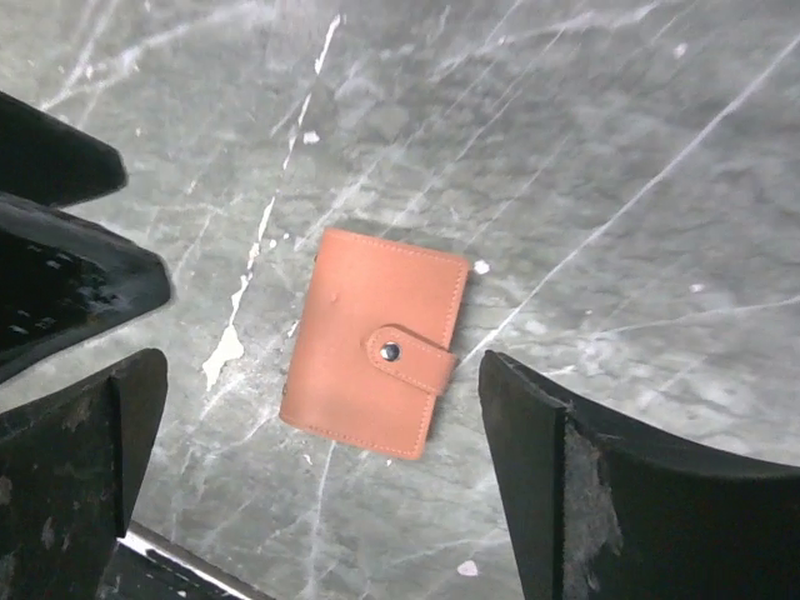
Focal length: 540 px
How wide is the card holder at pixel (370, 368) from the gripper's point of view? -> 8.0 centimetres
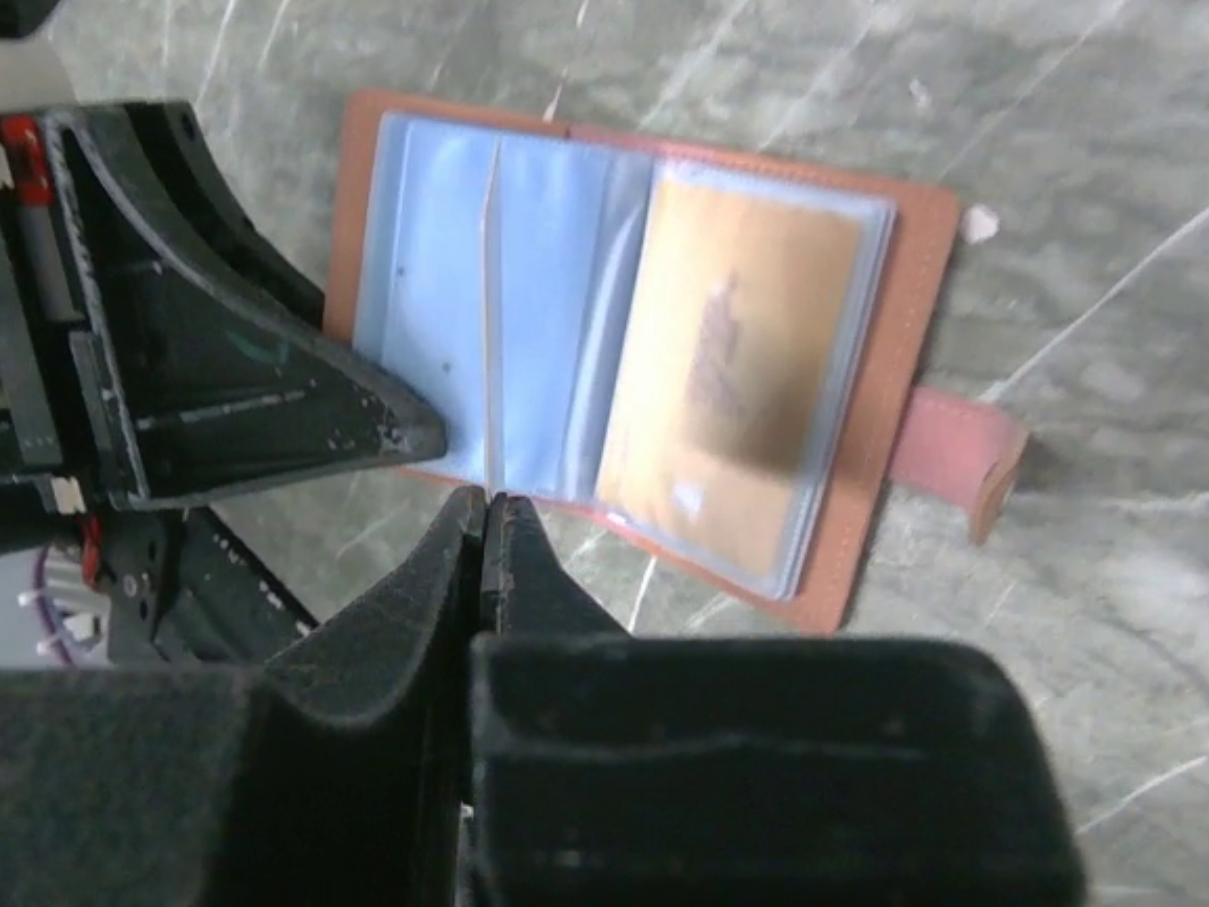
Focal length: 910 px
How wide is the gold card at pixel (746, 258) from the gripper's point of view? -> 5.1 centimetres
